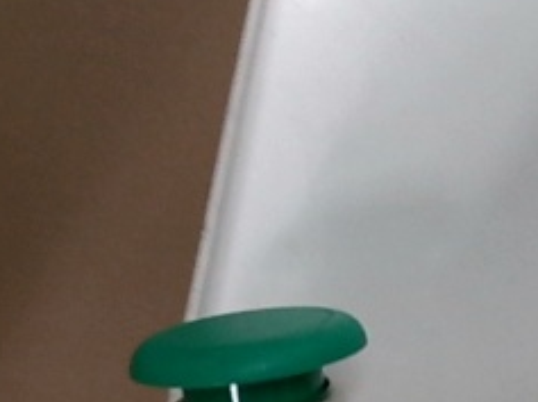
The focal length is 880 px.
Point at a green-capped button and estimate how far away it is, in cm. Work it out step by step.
Location: (244, 366)
Edges: (143, 383), (365, 346)
Apparent size = √((365 − 143)² + (383 − 346)²) = 225 px
Real size ≈ 3.5 cm
Depth = focal length × real size ÷ apparent size = 880 × 3.5 ÷ 225 = 13.7 cm
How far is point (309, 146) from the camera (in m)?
0.190
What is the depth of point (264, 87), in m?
0.189
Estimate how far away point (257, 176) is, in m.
0.190
